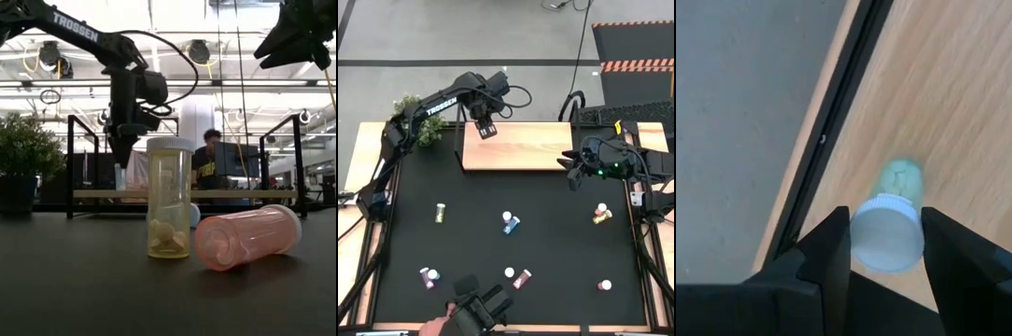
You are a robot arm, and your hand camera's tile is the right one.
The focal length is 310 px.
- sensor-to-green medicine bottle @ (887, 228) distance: 98 millimeters
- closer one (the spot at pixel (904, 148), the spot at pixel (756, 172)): the spot at pixel (904, 148)
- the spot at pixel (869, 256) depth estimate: 102 millimeters
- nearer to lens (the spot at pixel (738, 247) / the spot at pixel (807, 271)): the spot at pixel (807, 271)
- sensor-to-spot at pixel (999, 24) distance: 129 millimeters
